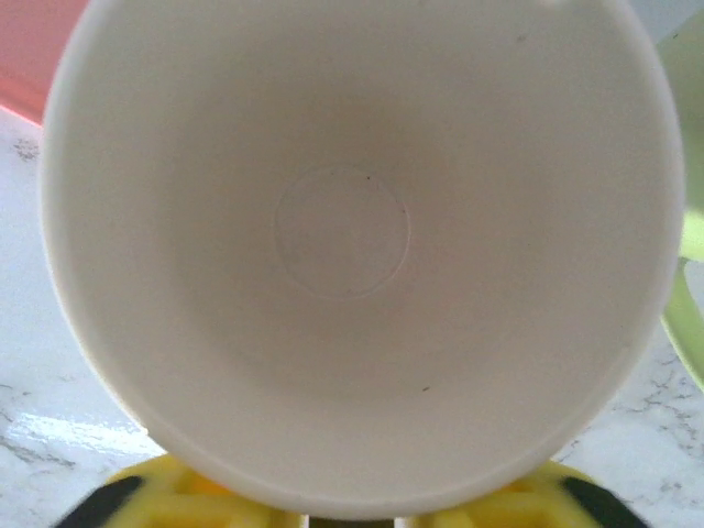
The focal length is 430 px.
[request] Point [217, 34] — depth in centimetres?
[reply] 6.3
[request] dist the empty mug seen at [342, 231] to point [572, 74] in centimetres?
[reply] 9.1
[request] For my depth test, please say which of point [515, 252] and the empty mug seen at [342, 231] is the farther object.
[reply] empty mug seen at [342, 231]
